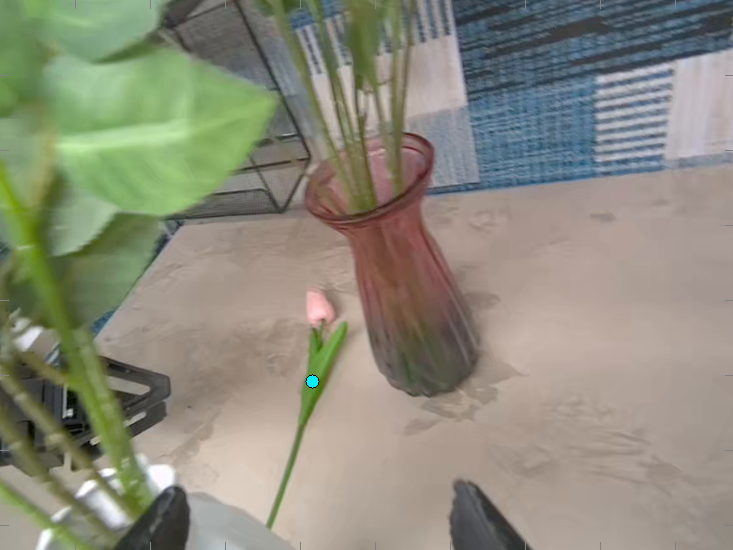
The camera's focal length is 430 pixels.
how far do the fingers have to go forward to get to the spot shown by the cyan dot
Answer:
315 millimetres
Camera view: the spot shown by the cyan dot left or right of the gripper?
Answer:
left
